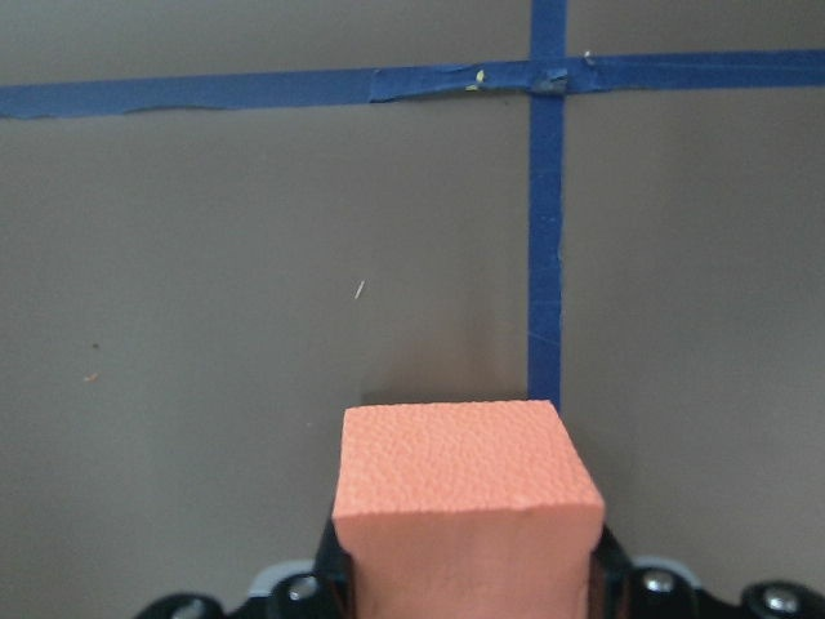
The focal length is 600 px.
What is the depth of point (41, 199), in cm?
17.8
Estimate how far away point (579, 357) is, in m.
0.178
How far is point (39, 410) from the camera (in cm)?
18.7
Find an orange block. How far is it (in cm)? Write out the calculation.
Pixel: (468, 515)
Edges: (334, 510), (603, 510)
Apparent size = 603 - 334 = 269 px
Actual size ≈ 5.5 cm
Distance = focal length * actual size / apparent size = 600 * 5.5 / 269 = 12.3 cm
